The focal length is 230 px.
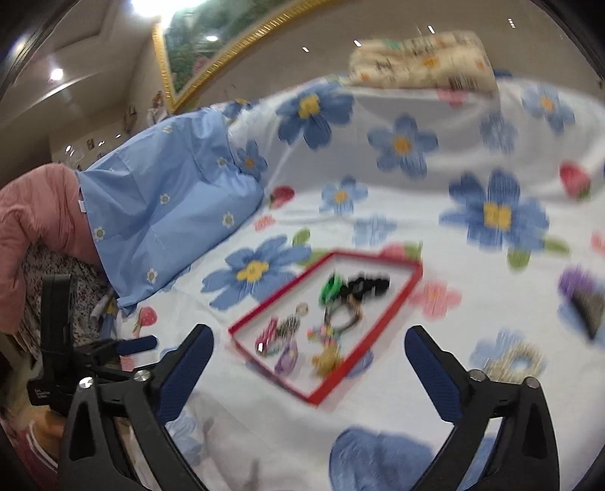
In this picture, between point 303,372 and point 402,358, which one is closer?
point 402,358

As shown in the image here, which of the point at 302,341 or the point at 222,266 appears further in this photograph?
the point at 222,266

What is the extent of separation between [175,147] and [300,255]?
72.4 centimetres

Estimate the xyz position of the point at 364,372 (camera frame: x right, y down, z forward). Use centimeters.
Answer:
(6.9, 13.6, 24.9)

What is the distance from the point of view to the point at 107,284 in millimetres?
643

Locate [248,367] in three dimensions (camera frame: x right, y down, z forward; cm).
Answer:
(-8.1, 15.2, 29.4)

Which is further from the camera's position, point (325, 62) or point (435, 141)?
point (325, 62)

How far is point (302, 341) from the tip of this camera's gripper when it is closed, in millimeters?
221

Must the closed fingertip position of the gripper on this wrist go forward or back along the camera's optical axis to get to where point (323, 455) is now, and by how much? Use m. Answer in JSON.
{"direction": "forward", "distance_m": 0.028}

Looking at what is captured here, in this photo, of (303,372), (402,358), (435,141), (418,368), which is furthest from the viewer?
(435,141)

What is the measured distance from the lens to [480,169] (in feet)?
1.38

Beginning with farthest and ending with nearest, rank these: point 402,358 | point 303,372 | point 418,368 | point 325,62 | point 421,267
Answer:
point 325,62 > point 421,267 > point 303,372 > point 402,358 > point 418,368

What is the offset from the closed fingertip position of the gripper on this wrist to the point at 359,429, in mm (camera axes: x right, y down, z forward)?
(47, 118, 36)

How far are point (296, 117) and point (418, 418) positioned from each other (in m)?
0.76

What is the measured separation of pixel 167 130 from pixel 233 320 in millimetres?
862

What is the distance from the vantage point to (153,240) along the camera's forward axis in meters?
0.62

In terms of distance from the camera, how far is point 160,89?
4.120ft

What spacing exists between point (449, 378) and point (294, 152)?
73.4 cm

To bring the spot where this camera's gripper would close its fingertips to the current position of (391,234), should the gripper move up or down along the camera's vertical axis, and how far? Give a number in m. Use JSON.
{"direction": "up", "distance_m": 0.091}

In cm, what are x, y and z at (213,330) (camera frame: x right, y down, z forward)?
(-17.6, 13.6, 40.0)

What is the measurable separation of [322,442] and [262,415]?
7.1cm

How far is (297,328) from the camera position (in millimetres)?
360

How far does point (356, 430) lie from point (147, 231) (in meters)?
0.81

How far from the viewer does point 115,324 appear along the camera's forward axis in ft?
1.72

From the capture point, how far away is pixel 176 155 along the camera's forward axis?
2.531ft

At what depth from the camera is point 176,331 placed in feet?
1.35

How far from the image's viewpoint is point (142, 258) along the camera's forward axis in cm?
60.3
